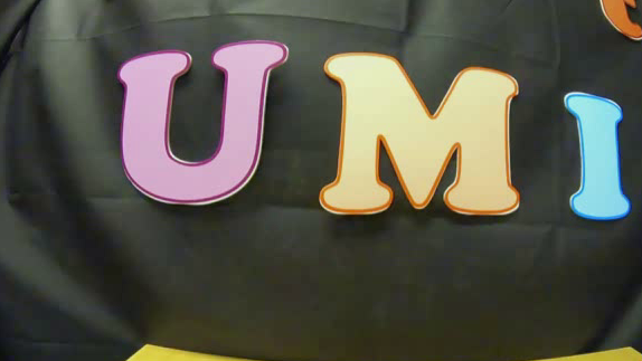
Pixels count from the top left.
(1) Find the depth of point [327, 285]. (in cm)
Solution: 56.4 cm.
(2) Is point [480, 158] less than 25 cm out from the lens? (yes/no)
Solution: No.
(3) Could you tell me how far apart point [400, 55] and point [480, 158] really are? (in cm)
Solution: 23.7 cm.
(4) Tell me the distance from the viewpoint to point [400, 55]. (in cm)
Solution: 55.9 cm.
